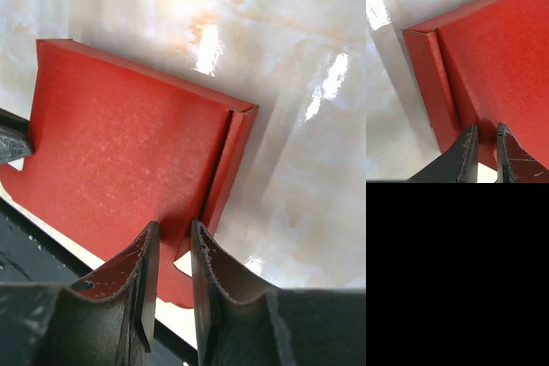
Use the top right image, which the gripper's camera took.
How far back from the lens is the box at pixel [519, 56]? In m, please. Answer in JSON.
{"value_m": 0.160}
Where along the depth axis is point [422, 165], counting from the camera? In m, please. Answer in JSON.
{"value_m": 0.178}
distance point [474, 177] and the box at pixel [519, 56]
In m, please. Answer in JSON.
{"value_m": 0.076}
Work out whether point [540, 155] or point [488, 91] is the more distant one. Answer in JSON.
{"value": "point [540, 155]"}
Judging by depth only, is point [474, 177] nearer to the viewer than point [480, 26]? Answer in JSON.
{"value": true}
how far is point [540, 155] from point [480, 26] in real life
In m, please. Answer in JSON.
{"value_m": 0.086}
